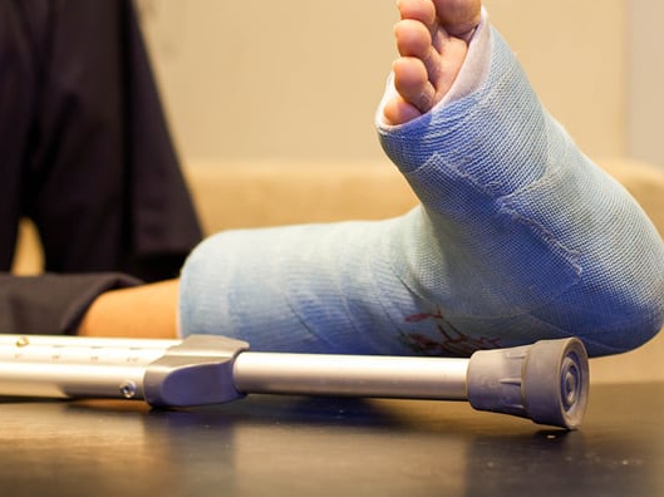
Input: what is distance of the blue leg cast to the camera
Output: 1.20 metres
